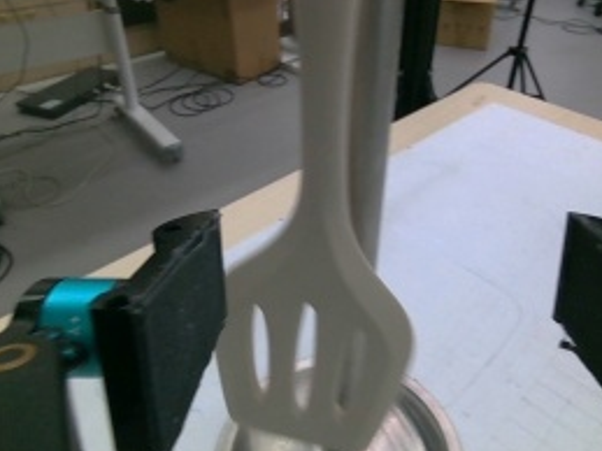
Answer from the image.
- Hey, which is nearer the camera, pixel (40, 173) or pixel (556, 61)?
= pixel (40, 173)
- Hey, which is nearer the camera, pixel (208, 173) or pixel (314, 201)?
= pixel (314, 201)
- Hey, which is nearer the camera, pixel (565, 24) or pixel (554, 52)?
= pixel (554, 52)
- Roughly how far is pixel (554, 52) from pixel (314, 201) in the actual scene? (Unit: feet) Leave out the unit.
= 10.3
